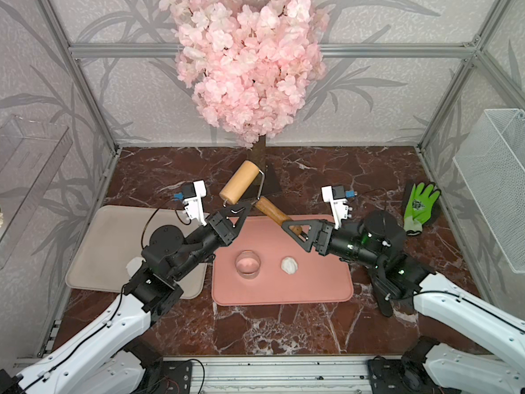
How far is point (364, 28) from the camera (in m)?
0.938
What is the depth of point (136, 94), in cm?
109.7
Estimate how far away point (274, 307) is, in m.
0.860
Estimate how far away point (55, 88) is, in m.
0.937
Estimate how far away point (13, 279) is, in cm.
77.5
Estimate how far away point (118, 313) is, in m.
0.519
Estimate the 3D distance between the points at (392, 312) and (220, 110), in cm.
66.9
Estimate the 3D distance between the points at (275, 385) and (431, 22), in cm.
103.0
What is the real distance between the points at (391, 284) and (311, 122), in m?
0.736
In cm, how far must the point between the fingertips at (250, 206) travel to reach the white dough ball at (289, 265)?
29.7
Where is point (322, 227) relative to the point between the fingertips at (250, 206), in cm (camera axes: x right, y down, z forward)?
14.5, 3.9, -4.1
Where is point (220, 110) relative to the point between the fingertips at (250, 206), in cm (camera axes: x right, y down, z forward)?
-6.4, -20.3, 0.9
